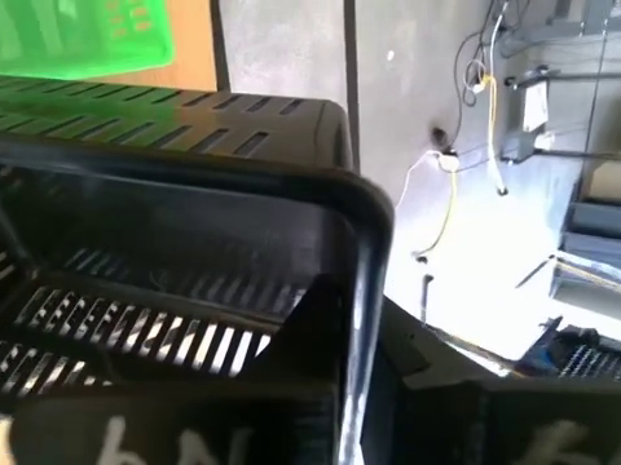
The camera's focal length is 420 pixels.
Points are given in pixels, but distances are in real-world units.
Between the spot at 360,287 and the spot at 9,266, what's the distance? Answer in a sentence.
Taking depth into account, the spot at 360,287 and the spot at 9,266 are 19.4 centimeters apart.
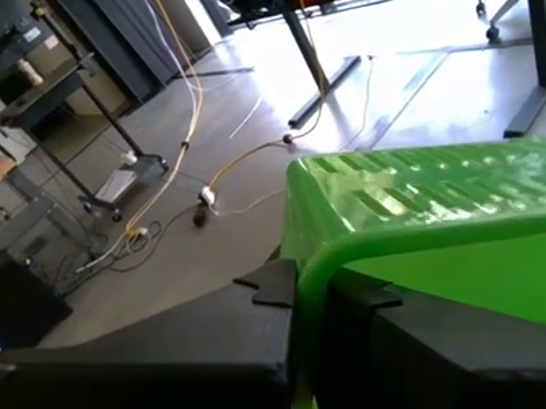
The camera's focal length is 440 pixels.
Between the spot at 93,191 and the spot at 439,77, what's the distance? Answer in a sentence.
Taking depth into account, the spot at 93,191 and the spot at 439,77 are 232.6 centimeters apart.
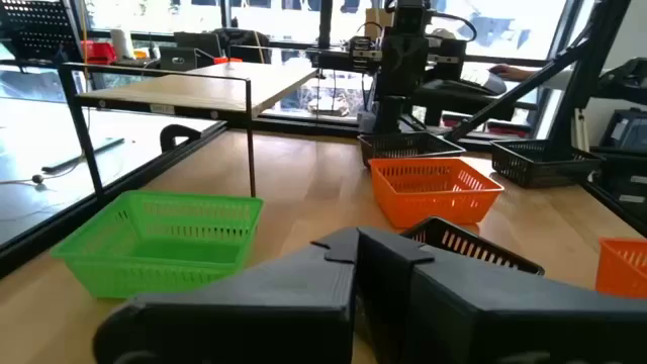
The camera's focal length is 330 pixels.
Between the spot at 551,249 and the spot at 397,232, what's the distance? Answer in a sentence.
Taking depth into account, the spot at 551,249 and the spot at 397,232 are 18.6 centimeters apart.
